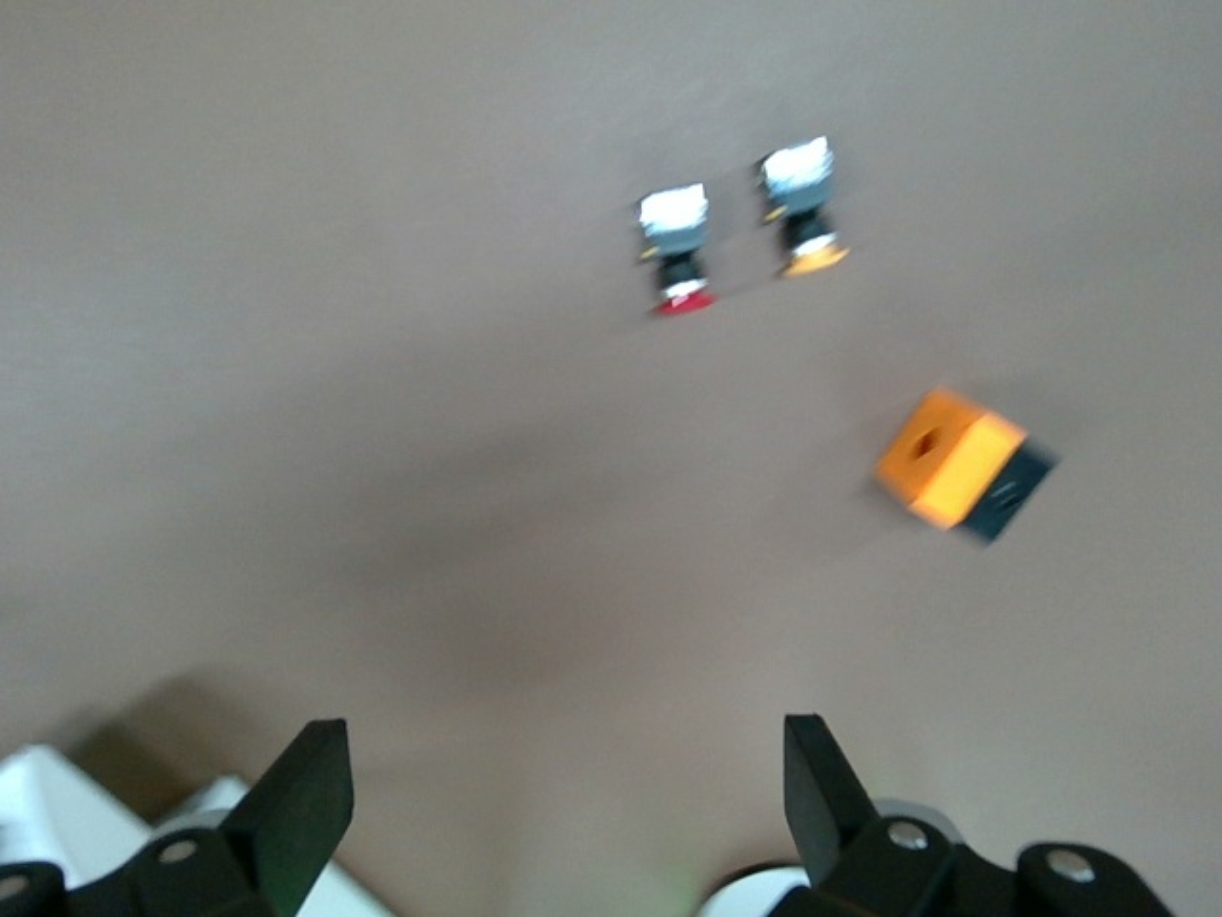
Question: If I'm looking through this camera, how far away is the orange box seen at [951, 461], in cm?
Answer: Roughly 47.4 cm.

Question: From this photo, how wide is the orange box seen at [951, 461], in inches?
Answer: Best guess: 3.7 in.

